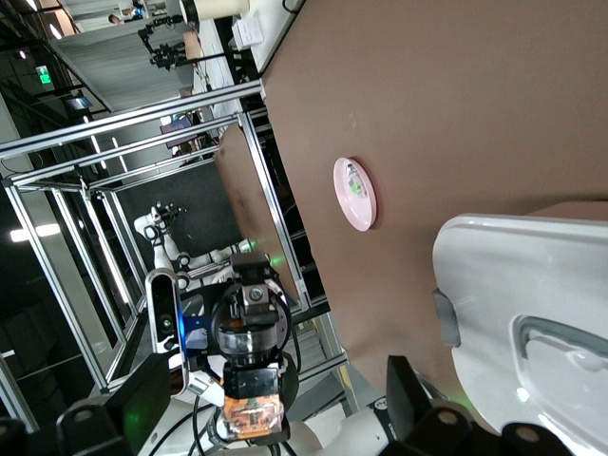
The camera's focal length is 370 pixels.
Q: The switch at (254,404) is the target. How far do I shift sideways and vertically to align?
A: 3.4 cm to the left / 11.1 cm down
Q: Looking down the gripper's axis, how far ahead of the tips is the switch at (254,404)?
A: 14.6 cm
